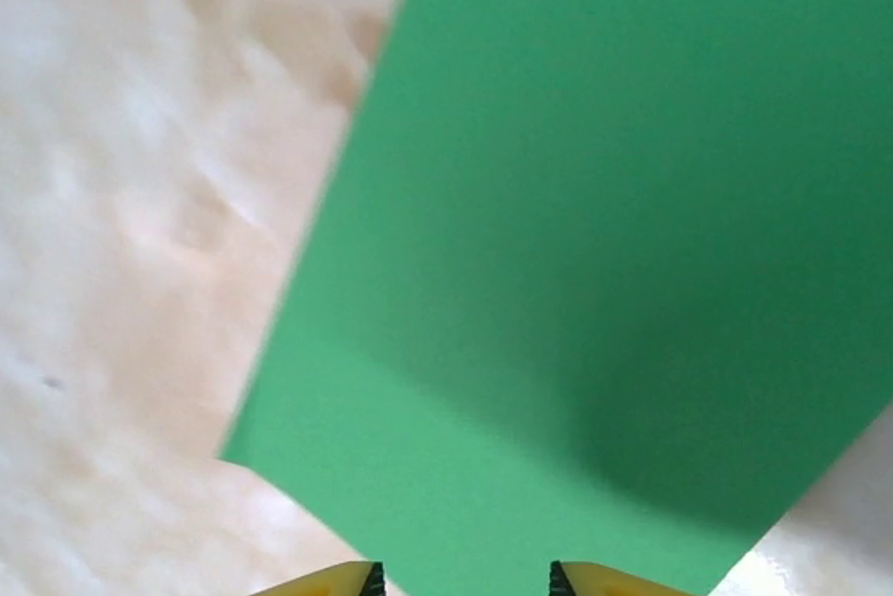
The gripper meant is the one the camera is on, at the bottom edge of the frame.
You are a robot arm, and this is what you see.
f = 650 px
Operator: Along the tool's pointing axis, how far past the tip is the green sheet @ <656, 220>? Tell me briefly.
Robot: 2.9 cm more.
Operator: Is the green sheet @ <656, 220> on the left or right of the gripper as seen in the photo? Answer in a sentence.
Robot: Pretty sure it's right.
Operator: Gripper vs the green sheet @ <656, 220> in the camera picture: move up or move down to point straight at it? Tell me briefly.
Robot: Up, as the camera sees it.
